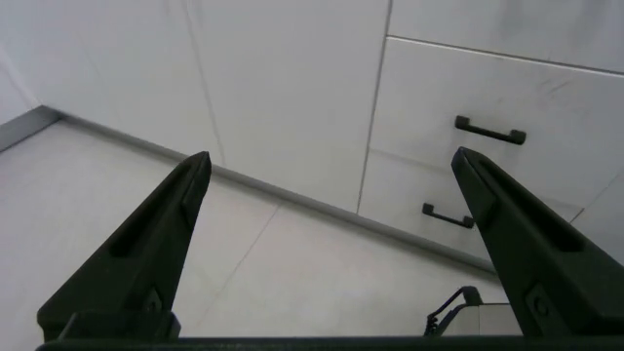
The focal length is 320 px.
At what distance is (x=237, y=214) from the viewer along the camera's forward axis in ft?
2.791

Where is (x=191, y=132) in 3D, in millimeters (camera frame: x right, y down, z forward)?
(-293, -122, 785)

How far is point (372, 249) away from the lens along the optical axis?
0.787 meters

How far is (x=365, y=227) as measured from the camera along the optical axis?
82.1 cm

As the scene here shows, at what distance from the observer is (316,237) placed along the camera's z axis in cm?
80.9

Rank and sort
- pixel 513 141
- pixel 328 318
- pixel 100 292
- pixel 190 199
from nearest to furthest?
pixel 100 292 → pixel 190 199 → pixel 513 141 → pixel 328 318

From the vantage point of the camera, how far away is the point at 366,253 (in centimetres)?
78.2

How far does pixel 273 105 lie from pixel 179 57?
0.220 m

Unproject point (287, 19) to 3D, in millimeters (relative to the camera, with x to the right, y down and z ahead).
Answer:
(-36, -258, 501)

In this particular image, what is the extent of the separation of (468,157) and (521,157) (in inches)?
18.57

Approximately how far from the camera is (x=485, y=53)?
423mm

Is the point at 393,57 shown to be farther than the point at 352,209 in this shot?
No

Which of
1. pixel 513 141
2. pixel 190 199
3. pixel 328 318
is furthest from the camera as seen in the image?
pixel 328 318

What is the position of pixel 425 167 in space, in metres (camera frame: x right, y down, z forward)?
(0.213, -0.025, 0.579)

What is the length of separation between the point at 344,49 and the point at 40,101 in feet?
3.400

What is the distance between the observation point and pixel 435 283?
0.734 meters

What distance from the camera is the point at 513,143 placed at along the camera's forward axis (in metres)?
0.487

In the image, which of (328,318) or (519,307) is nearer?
(519,307)

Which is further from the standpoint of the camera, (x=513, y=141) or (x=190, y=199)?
(x=513, y=141)

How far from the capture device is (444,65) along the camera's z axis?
452mm

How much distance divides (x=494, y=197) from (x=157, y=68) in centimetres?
75.1

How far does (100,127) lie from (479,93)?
1.100m

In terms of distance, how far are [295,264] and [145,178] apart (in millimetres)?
523
